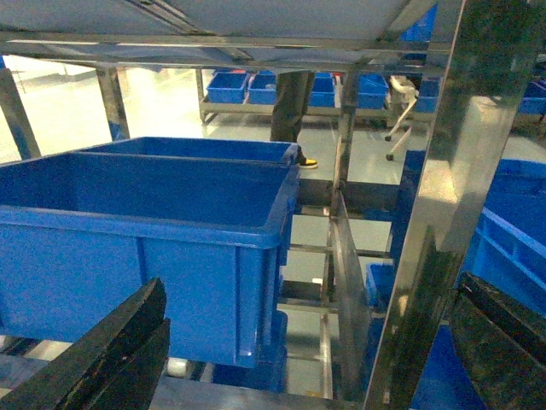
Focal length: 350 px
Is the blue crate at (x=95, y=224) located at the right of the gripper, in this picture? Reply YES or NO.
NO

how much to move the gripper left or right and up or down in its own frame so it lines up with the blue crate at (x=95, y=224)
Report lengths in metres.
You'd move 0.181 metres left and 0.103 metres down.

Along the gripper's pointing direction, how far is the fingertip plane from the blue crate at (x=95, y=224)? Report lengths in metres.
That'd be 0.200 metres.

